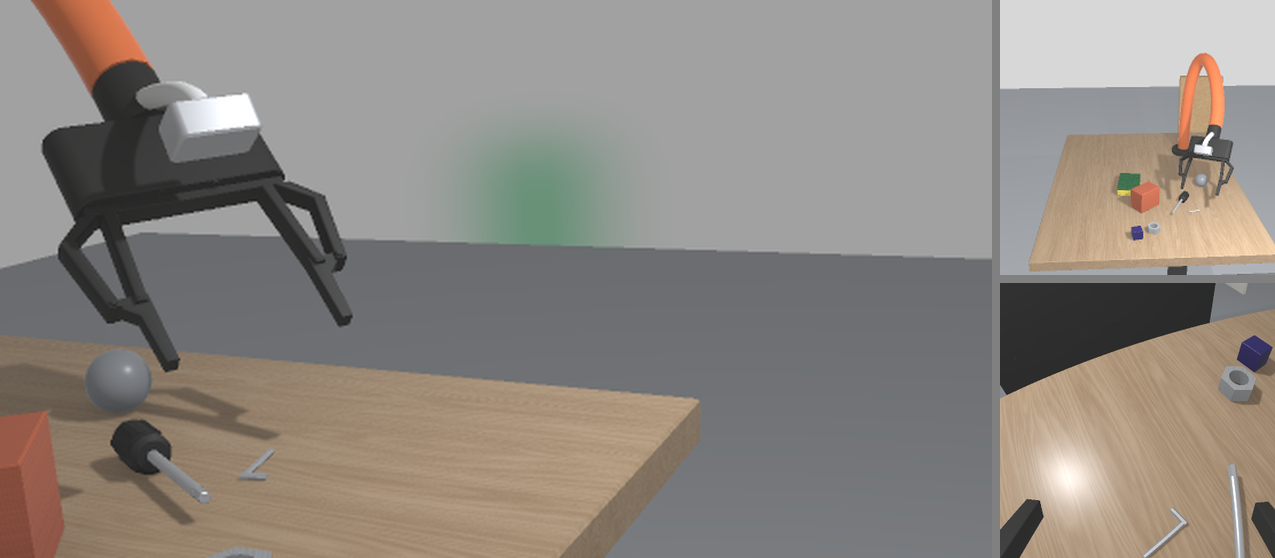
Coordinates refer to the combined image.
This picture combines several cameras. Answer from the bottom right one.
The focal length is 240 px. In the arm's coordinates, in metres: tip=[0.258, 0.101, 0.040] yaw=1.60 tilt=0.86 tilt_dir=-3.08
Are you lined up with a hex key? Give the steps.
Hex key: pixel (1169, 534)
Going straight down, the gripper lands at: (1150, 536)
Offset right in the picture ≈ 0.014 m
Offset up in the picture ≈ 0.002 m
Picture right, in the arm's axes = (cos(yaw), sin(yaw)) = (cos(1.60), sin(1.60)) = (-0.029, 1.000)
Picture up, in the arm's axes = (-sin(yaw), cos(yaw)) = (-1.000, -0.029)
Move = offset right × picture right + offset up × picture up = 0.014 × (-0.029, 1.000) + 0.002 × (-1.000, -0.029) = (-0.002, 0.014) m
Target = tip + move = (0.258, 0.101) + (-0.002, 0.014) = (0.256, 0.115) m
Distance to move = √((-0.002)² + 0.014²) = 0.014 m
Lined up (within 0.02 m)? 0.014 < 0.02, so yes
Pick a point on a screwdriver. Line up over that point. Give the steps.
Screwdriver: pixel (1237, 520)
Going straight down, the gripper lands at: (1150, 536)
Offset right in the picture ≈ 0.060 m
Offset up in the picture ≈ 0.006 m
Picture right, in the arm's axes = (cos(yaw), sin(yaw)) = (cos(1.60), sin(1.60)) = (-0.029, 1.000)
Picture up, in the arm's axes = (-sin(yaw), cos(yaw)) = (-1.000, -0.029)
Move = offset right × picture right + offset up × picture up = 0.060 × (-0.029, 1.000) + 0.006 × (-1.000, -0.029) = (-0.008, 0.060) m
Target = tip + move = (0.258, 0.101) + (-0.008, 0.060) = (0.250, 0.161) m
Distance to move = √((-0.008)² + 0.060²) = 0.061 m
Lined up before moving (within 0.02 m)? 0.061 ≥ 0.02, so no
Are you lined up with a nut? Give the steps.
Nut: pixel (1239, 378)
Going straight down, the gripper lands at: (1150, 536)
Offset right in the picture ≈ 0.090 m
Offset up in the picture ≈ 0.148 m
Picture right, in the arm's axes = (cos(yaw), sin(yaw)) = (cos(1.60), sin(1.60)) = (-0.029, 1.000)
Picture up, in the arm's axes = (-sin(yaw), cos(yaw)) = (-1.000, -0.029)
Move = offset right × picture right + offset up × picture up = 0.090 × (-0.029, 1.000) + 0.148 × (-1.000, -0.029) = (-0.151, 0.086) m
Target = tip + move = (0.258, 0.101) + (-0.151, 0.086) = (0.107, 0.187) m
Distance to move = √((-0.151)² + 0.086²) = 0.174 m
Lined up (within 0.02 m)? 0.174 ≥ 0.02, so no
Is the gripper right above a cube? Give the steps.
Cube: pixel (1254, 353)
Going straight down, the gripper lands at: (1150, 536)
Offset right in the picture ≈ 0.109 m
Offset up in the picture ≈ 0.171 m
Picture right, in the arm's axes = (cos(yaw), sin(yaw)) = (cos(1.60), sin(1.60)) = (-0.029, 1.000)
Picture up, in the arm's axes = (-sin(yaw), cos(yaw)) = (-1.000, -0.029)
Move = offset right × picture right + offset up × picture up = 0.109 × (-0.029, 1.000) + 0.171 × (-1.000, -0.029) = (-0.174, 0.104) m
Target = tip + move = (0.258, 0.101) + (-0.174, 0.104) = (0.084, 0.205) m
Distance to move = √((-0.174)² + 0.104²) = 0.203 m
Lined up (within 0.02 m)? 0.203 ≥ 0.02, so no
